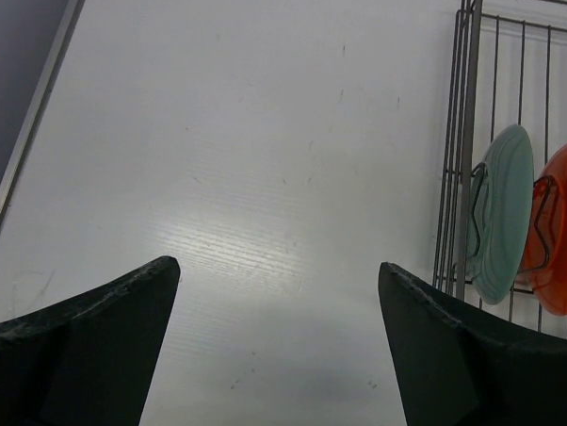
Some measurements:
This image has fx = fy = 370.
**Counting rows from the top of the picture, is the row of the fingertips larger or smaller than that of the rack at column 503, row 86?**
The row number is larger for the fingertips.

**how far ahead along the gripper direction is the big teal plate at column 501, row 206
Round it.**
0.10 metres or so.

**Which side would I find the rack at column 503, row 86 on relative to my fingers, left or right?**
I'm going with right.

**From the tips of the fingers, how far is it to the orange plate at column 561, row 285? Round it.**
Around 0.25 metres to the orange plate at column 561, row 285.

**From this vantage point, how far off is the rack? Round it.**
Its depth is about 0.41 metres.

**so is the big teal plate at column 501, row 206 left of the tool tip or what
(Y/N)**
N.

